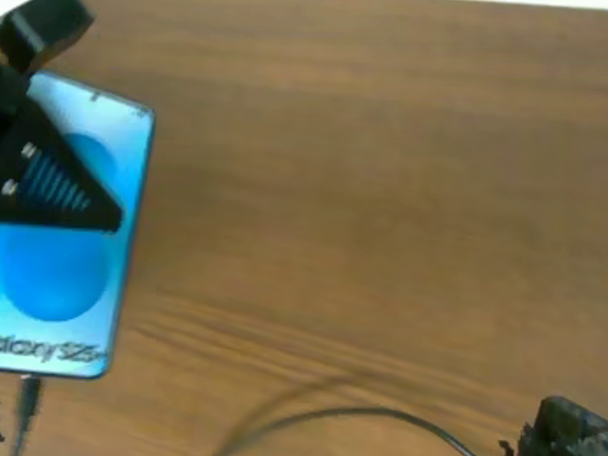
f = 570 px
the phone side relative to gripper (left/right):
left
depth reading for the phone:
11.8 in
